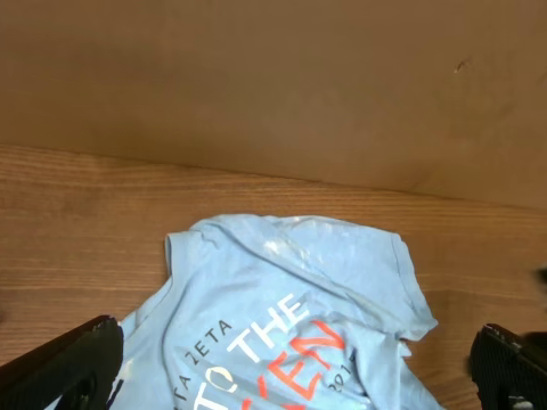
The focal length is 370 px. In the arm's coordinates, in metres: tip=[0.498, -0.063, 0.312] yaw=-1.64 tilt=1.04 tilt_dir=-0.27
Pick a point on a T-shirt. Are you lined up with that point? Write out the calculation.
T-shirt: pixel (284, 311)
Where the gripper would land if it went straight down: (189, 406)
Error right in the image ≈ 0.090 m
Error up in the image ≈ 0.099 m
Image right, in the arm's axes = (cos(yaw), sin(yaw)) = (cos(-1.64), sin(-1.64)) = (-0.069, -0.998)
Image up, in the arm's axes = (-sin(yaw), cos(yaw)) = (0.998, -0.069)
Move = error right · image right + error up · image up = 0.090 · (-0.069, -0.998) + 0.099 · (0.998, -0.069) = (0.093, -0.097) m
Goal = tip + move = (0.498, -0.063) + (0.093, -0.097) = (0.591, -0.160) m
Distance to move = √(0.093² + (-0.097)²) = 0.134 m
Lined up (within 0.02 m)? 0.134 ≥ 0.02, so no
